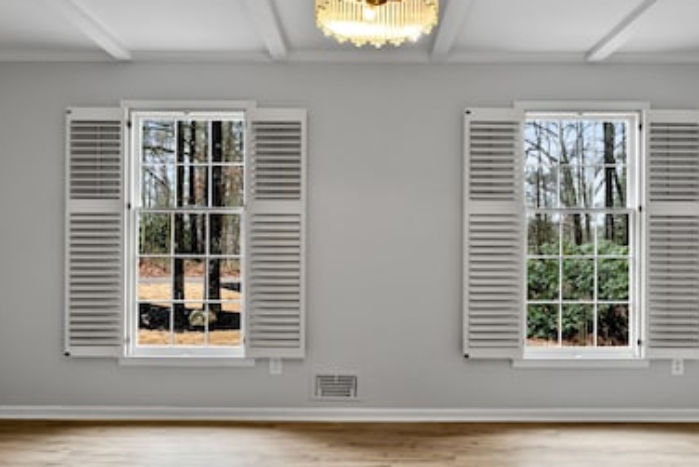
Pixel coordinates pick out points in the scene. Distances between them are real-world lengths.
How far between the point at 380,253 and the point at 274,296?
816mm

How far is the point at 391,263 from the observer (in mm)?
5625

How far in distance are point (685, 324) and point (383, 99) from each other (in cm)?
273

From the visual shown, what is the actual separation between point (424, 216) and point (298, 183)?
3.08ft

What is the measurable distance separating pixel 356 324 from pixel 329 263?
1.58 feet

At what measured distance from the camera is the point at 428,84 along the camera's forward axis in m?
5.66

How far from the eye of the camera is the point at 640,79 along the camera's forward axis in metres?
5.55

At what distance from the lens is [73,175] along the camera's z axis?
19.1 feet

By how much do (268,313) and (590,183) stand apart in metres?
2.54

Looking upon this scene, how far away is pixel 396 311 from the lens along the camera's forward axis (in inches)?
221

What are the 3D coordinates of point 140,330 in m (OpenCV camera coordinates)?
(-1.52, 0.71, 5.90)

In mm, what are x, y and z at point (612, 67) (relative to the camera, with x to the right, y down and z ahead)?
(1935, -1219, 5576)

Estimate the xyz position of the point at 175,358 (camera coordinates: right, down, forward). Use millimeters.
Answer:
(-1238, 900, 5740)

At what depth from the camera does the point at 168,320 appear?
232 inches

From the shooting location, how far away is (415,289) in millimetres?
5597

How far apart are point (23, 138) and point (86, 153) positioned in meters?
0.48

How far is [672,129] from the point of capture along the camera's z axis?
17.9 feet

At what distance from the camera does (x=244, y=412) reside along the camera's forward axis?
5688mm
